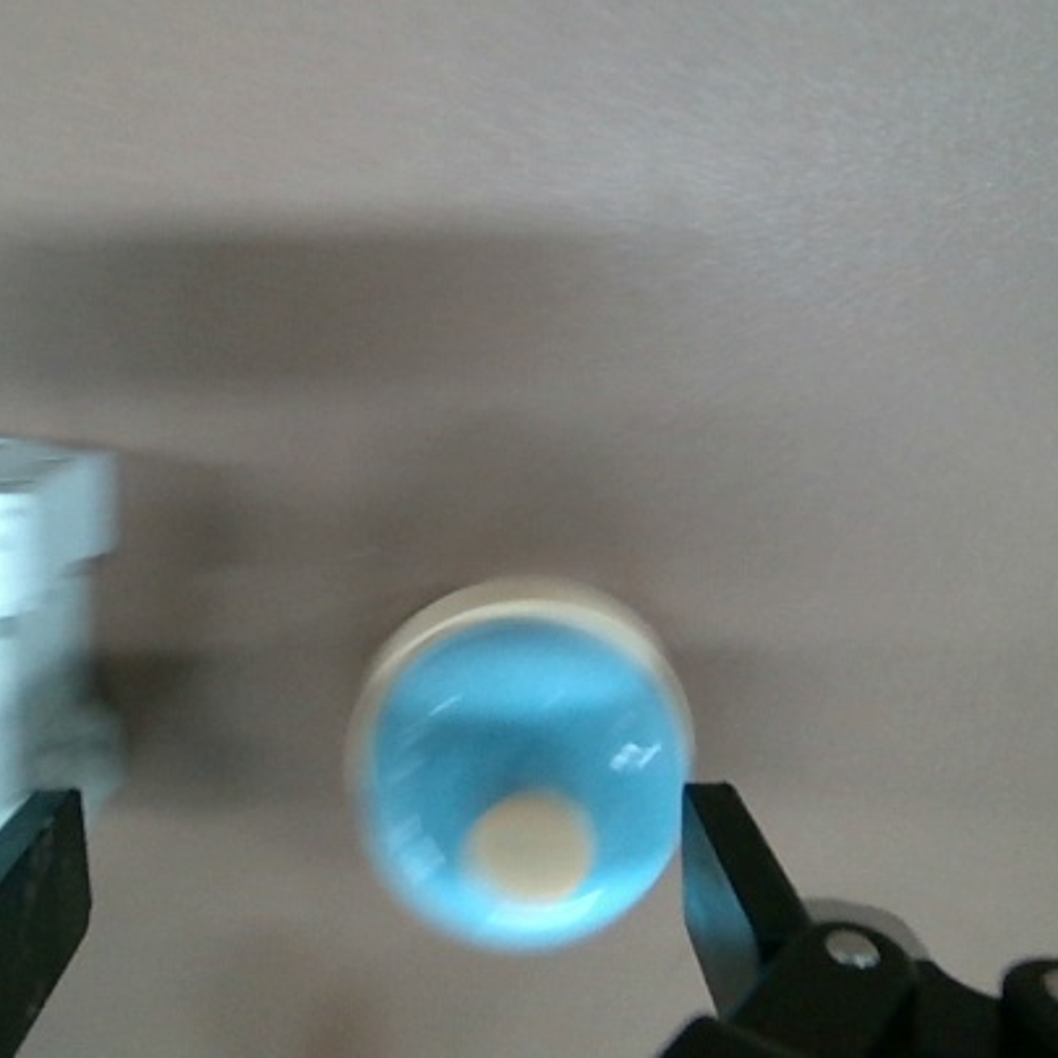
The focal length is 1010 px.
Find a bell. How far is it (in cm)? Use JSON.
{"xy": [523, 758], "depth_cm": 17.0}
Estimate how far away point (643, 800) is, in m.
0.172
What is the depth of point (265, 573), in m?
0.201
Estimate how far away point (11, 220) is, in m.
0.189
